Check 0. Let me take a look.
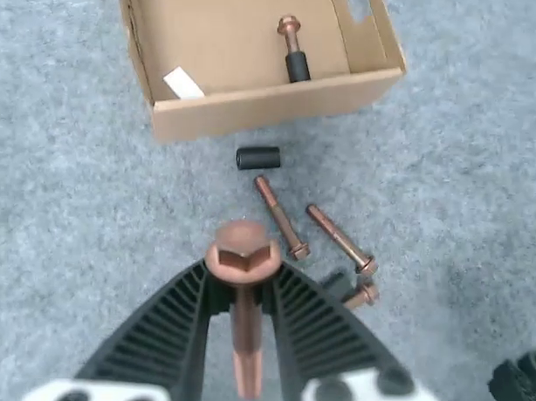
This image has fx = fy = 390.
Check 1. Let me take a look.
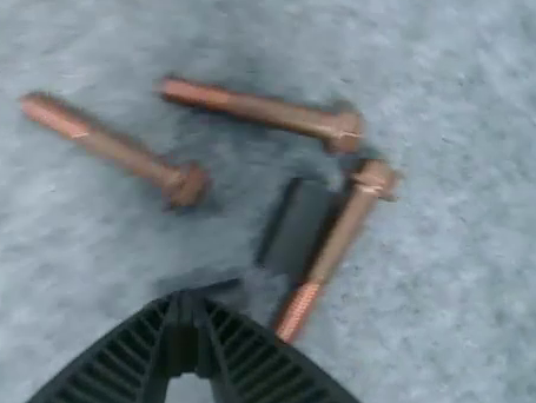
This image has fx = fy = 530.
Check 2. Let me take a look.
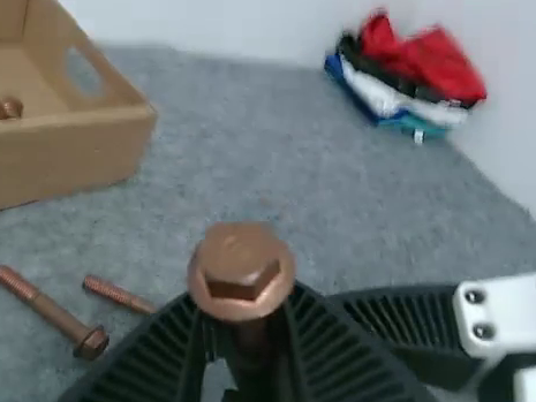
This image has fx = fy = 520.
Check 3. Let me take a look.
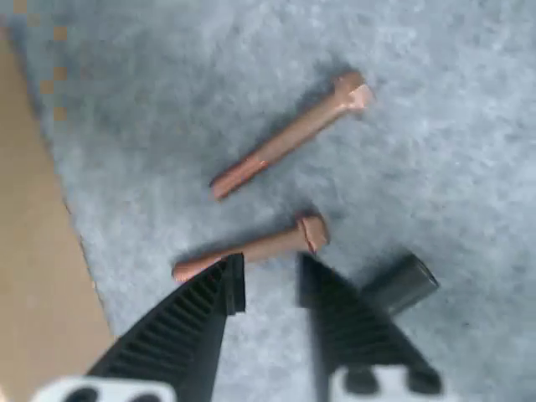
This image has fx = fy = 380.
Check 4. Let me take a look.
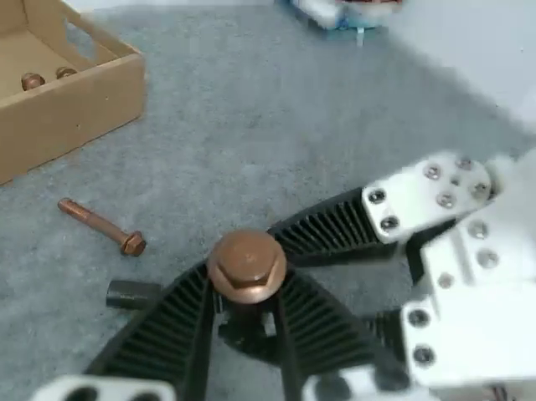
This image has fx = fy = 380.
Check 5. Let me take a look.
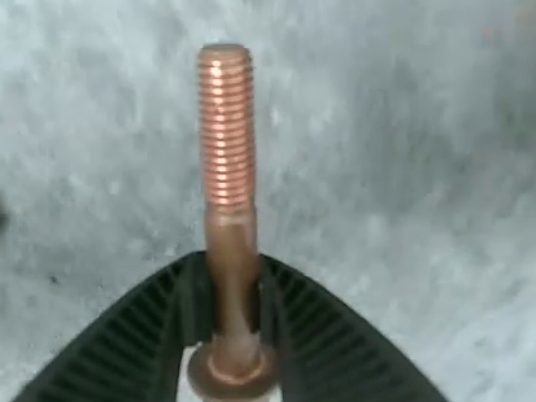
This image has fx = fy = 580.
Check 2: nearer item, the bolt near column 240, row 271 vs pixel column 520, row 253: bolt near column 240, row 271
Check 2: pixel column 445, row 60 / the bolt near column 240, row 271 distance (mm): 710
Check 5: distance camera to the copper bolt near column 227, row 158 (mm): 113
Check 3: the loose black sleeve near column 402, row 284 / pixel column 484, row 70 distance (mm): 90
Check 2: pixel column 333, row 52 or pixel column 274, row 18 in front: pixel column 274, row 18
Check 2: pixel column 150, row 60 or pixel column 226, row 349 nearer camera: pixel column 226, row 349
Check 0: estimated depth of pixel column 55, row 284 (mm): 282
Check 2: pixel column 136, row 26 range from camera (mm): 556
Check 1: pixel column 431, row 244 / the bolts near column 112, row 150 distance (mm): 123
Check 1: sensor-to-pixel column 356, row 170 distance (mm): 195
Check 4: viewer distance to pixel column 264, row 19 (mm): 610
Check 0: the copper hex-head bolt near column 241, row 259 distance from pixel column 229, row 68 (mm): 263
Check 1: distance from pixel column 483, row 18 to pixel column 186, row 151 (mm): 125
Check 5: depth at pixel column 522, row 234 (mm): 206
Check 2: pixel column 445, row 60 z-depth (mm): 726
